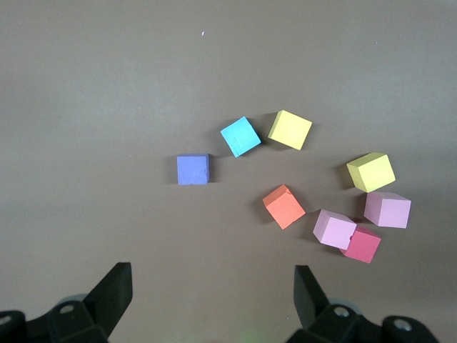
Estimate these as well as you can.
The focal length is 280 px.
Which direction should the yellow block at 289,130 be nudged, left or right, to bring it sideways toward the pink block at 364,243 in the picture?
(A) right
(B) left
(A)

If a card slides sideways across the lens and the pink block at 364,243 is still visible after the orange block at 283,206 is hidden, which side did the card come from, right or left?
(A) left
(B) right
(A)

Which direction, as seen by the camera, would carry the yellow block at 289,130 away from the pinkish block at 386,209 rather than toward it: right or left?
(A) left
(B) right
(A)

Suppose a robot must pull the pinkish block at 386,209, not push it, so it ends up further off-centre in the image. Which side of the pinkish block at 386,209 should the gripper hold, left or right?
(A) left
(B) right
(B)

